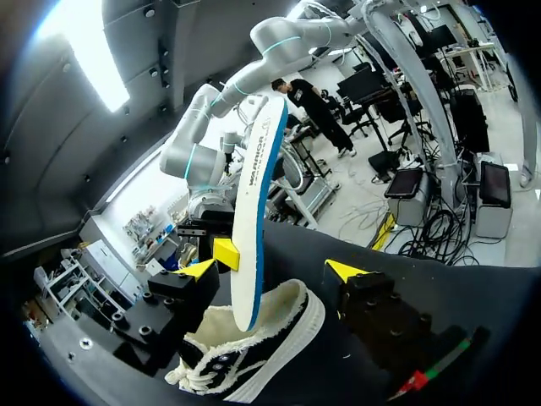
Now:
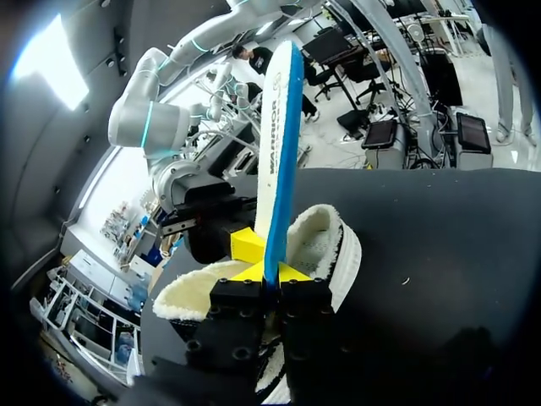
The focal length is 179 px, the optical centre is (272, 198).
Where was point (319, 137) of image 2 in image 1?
[349, 176]
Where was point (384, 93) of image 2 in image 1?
[413, 137]
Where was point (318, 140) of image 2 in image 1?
[348, 179]
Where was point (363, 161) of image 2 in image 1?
[387, 207]
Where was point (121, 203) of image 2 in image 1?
[148, 207]
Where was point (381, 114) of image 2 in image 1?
[408, 161]
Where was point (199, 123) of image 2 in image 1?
[233, 151]
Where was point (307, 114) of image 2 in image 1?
[341, 150]
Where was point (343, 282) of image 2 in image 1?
[298, 342]
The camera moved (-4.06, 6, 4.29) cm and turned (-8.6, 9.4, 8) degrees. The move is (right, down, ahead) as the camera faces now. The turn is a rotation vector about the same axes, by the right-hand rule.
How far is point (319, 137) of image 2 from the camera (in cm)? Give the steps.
In image 1: (349, 176)
Lens distortion: too large to triangulate
Depth by eye: about 209.1 cm
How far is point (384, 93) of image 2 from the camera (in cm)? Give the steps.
In image 1: (413, 137)
Lens distortion: too large to triangulate
Depth by eye: about 160.6 cm
